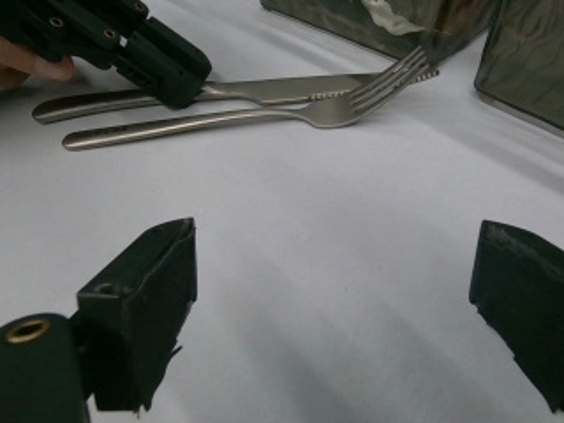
From where the camera is, is the spot at (279, 205) the more distant one compared to the spot at (411, 99)? Write 1 for yes and 0 for no.
=> 0
How far back from the lens is the spot at (437, 133) in metres?
=> 0.173
Say the depth of the spot at (474, 178). Report lengths in metres.
=> 0.154
Determine the distance from the spot at (474, 178) to the spot at (547, 97). Report lengths in metres.
=> 0.050
Is the spot at (547, 97) at less than 0.1 m from the camera? Write 1 for yes and 0 for no.
=> 0
How far is the spot at (120, 108) from me, looking through this camera in metres?
=> 0.222
I want to know how far the spot at (46, 103) is from the camera. Report lengths in metres.
=> 0.234
